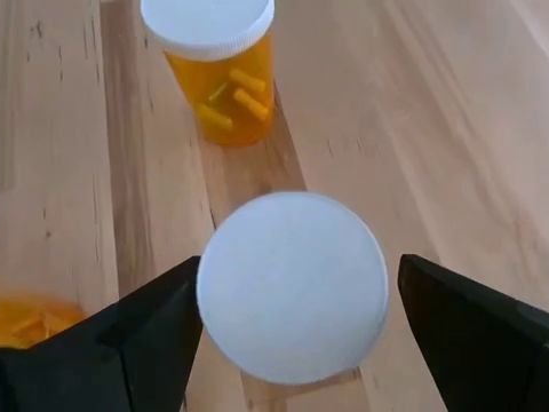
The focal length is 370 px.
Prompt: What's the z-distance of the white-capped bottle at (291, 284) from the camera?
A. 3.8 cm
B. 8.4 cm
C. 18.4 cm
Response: B. 8.4 cm

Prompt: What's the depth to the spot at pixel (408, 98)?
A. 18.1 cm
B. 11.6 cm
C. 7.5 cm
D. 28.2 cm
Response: A. 18.1 cm

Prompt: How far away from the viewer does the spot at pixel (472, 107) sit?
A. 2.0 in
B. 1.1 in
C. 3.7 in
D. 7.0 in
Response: D. 7.0 in

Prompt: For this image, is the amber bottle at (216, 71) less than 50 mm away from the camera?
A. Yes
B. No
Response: B. No

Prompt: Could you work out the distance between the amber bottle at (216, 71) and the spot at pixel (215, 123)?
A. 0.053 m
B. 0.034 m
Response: B. 0.034 m

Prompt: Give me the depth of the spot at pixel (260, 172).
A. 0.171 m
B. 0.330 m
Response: A. 0.171 m

